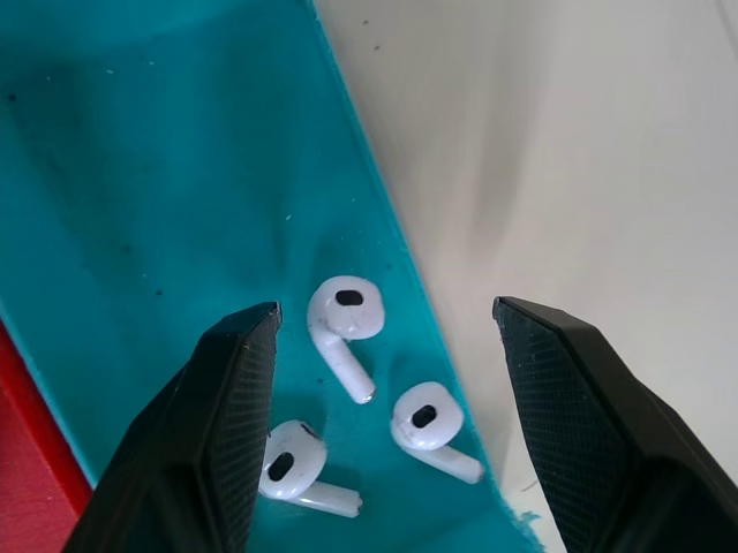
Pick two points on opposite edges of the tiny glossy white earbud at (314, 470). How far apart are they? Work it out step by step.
True span ≈ 1.8 cm
Endpoints: (305, 505), (322, 441)
Span in pixels = sqrt((322 - 305)^2 + (505 - 441)^2) = 66 px
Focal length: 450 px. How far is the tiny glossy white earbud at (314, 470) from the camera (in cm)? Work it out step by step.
Distance = focal length * true span / span in pixels = 450 * 1.8 / 66 = 12.3 cm
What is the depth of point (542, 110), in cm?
14.2
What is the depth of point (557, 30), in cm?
14.0
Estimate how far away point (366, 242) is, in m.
0.125
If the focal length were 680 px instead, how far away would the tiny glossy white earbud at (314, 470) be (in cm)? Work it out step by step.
Distance = focal length * true span / span in pixels = 680 * 1.8 / 66 = 18.5 cm
